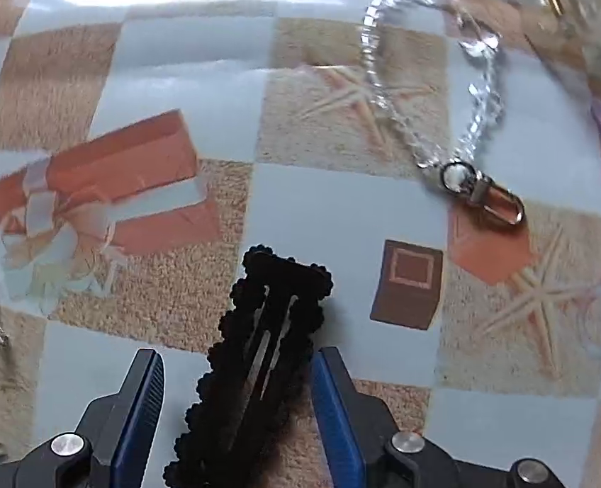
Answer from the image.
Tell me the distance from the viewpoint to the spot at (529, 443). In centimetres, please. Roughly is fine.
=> approximately 12 centimetres
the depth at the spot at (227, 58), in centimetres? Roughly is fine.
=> approximately 15 centimetres
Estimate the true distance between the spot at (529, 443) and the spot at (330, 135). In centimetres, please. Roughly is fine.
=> approximately 12 centimetres
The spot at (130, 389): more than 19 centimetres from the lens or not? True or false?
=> false
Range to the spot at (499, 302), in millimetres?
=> approximately 128 millimetres
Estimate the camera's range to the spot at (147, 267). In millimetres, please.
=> approximately 136 millimetres
